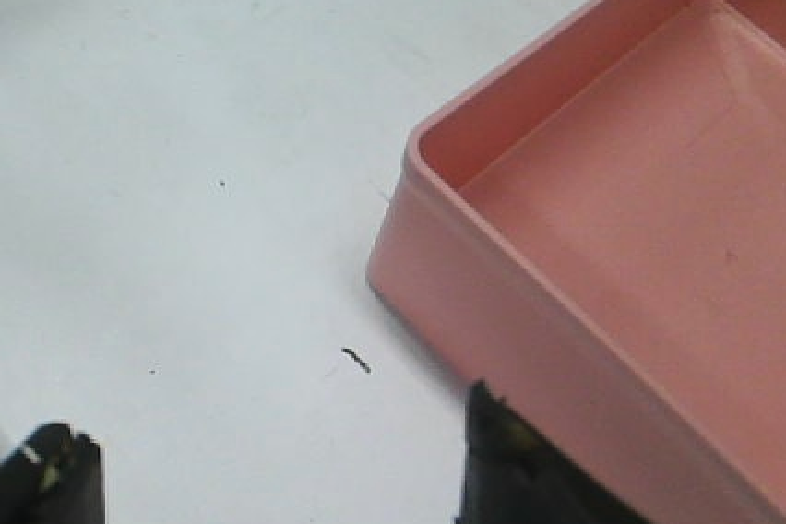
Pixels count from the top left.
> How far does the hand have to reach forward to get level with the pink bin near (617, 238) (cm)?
approximately 31.0 centimeters
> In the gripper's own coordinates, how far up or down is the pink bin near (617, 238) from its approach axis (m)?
down 0.083 meters
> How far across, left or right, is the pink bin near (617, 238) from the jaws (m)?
right 0.165 meters
